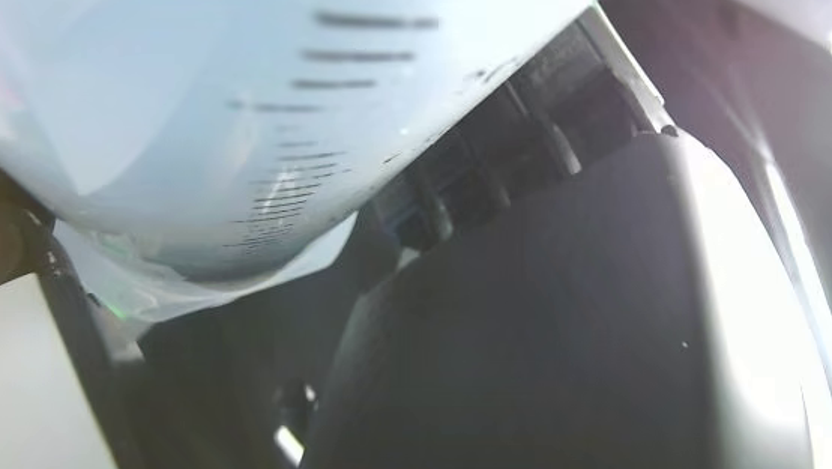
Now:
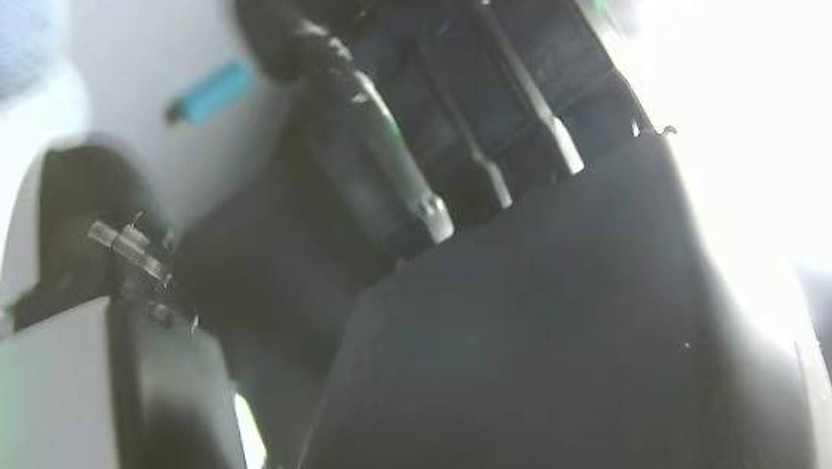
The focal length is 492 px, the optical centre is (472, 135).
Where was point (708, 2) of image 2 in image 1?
out of view
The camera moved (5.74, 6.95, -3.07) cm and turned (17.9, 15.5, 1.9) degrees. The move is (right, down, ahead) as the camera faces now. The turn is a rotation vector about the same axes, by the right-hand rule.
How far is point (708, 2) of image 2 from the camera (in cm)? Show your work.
Same point in image 1: out of view, so can't triangulate
Depth ≈ 42.7 cm
